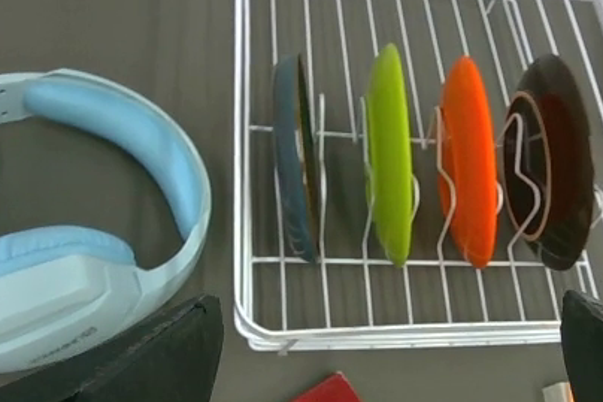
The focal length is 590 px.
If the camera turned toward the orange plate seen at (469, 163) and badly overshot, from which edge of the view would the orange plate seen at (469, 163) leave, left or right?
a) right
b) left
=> b
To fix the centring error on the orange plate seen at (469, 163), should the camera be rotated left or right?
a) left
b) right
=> b
